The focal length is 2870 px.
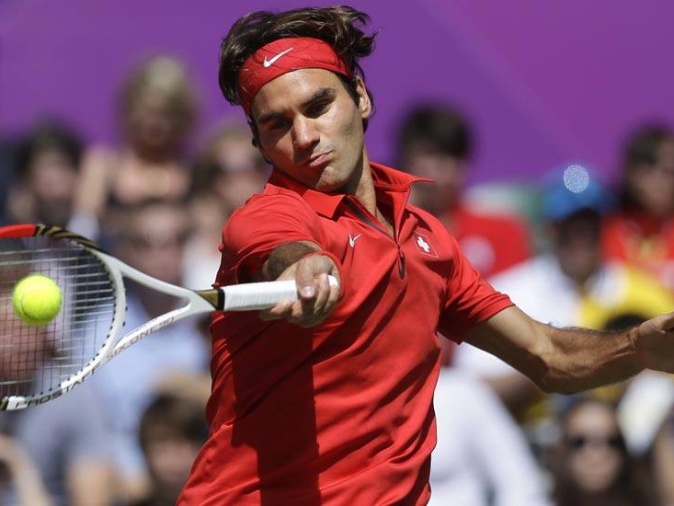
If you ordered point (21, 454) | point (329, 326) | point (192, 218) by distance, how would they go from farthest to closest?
point (192, 218) > point (21, 454) > point (329, 326)

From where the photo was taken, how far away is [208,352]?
46.8ft

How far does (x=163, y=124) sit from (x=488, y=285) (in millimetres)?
7401

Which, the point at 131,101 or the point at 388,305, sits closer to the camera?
the point at 388,305

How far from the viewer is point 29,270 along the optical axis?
385 inches

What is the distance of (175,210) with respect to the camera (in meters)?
15.0

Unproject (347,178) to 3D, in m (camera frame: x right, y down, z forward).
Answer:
(0.03, -0.20, 7.88)

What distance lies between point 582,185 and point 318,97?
27.0 feet

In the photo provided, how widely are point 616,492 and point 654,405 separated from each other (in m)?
1.12

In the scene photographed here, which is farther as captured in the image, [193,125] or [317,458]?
[193,125]

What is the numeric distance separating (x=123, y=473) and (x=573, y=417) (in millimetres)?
2213

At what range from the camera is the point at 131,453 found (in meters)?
14.0

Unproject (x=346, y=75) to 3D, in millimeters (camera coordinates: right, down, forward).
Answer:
(26, -502, 8125)

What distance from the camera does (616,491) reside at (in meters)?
13.2

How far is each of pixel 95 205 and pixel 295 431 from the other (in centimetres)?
851

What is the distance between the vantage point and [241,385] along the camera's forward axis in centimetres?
755

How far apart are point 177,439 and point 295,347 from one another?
18.3 feet

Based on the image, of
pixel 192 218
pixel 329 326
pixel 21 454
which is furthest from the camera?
pixel 192 218

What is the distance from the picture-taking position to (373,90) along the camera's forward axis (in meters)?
18.8

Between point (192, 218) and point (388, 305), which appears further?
point (192, 218)

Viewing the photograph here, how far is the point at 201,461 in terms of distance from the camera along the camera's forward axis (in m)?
7.78

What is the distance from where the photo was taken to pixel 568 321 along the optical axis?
1474 centimetres

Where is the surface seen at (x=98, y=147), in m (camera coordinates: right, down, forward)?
(-1.45, -0.64, 17.47)
